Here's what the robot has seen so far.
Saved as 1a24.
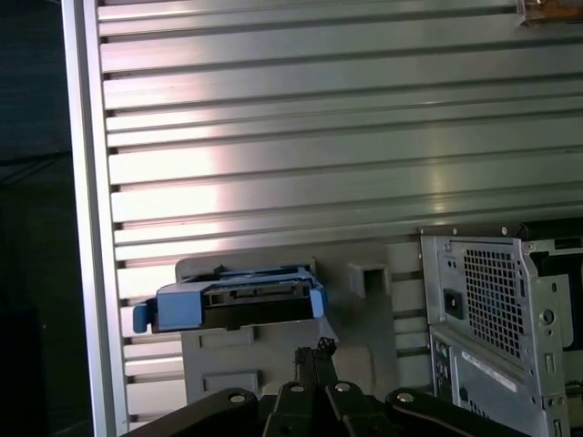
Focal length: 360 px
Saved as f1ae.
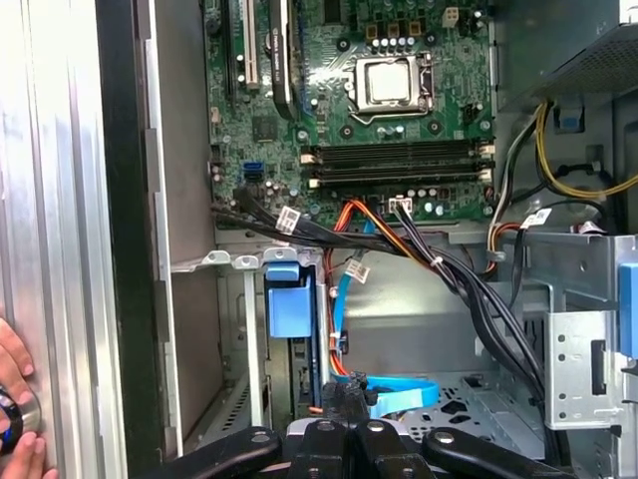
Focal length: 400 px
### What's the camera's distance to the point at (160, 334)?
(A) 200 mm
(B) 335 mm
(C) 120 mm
A

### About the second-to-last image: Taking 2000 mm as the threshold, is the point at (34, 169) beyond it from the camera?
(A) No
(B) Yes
A

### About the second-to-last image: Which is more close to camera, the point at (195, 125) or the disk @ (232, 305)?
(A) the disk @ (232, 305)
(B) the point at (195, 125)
A

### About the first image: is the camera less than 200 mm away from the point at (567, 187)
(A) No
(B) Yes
A

